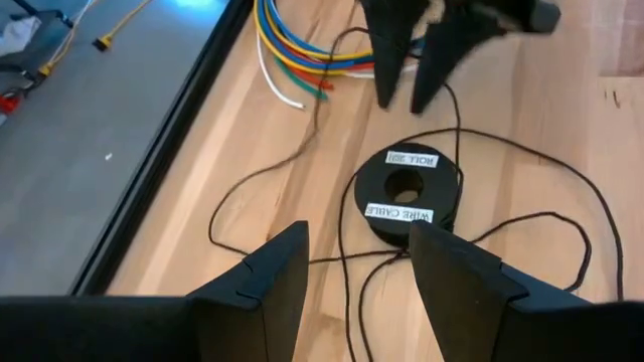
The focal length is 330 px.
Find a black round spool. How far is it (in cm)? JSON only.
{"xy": [406, 191], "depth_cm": 23.4}
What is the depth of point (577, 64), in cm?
25.3
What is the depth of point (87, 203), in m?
1.56
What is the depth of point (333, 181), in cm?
27.3
